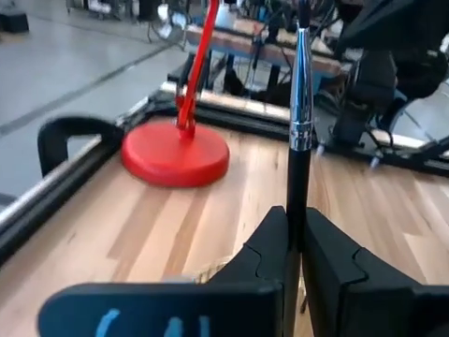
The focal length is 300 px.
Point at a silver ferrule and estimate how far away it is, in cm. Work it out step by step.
Pixel: (300, 125)
Endpoints: (301, 28), (301, 150)
Apparent size = 150 - 28 = 122 px
Real size ≈ 3.5 cm
Depth = focal length × real size / apparent size = 300 × 3.5 / 122 = 8.6 cm
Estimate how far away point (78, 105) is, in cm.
245.8
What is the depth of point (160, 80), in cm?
336.8
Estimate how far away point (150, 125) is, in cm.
44.6
